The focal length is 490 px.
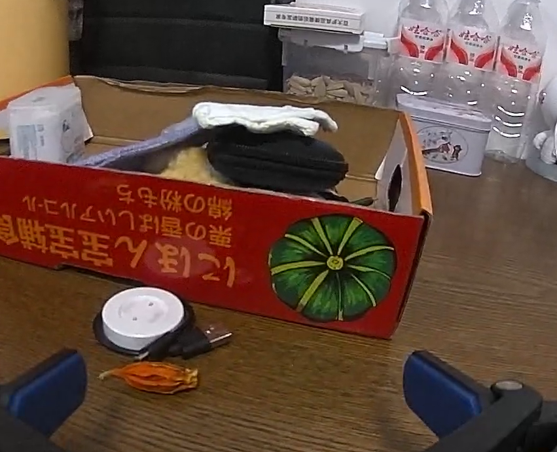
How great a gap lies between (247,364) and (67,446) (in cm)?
9.0

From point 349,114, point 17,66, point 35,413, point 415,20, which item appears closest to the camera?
point 35,413

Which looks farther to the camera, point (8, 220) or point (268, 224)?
point (8, 220)

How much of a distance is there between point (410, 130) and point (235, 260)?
0.179 m

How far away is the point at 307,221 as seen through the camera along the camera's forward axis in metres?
0.219

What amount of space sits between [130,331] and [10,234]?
11.3cm

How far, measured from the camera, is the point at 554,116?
1.696ft

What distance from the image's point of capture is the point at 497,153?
1.856 feet

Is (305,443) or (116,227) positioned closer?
(305,443)

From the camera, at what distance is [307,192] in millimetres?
252

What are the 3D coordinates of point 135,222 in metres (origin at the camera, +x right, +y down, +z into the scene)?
(-0.072, -0.002, 0.238)

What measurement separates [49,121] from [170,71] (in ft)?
0.924

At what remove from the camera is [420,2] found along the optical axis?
0.530 meters

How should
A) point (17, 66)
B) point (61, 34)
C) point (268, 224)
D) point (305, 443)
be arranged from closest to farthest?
1. point (305, 443)
2. point (268, 224)
3. point (17, 66)
4. point (61, 34)

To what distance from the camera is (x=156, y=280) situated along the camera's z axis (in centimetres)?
25.4

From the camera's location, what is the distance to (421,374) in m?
0.120

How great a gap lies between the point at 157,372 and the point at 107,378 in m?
0.027

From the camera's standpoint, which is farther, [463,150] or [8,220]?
[463,150]

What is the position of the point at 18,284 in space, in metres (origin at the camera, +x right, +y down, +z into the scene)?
(-0.150, 0.033, 0.252)

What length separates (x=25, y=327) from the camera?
221mm

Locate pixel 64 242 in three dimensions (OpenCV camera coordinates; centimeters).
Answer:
(-12.0, 0.9, 25.5)

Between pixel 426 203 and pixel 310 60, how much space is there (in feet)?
1.079

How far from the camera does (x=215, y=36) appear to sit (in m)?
0.526
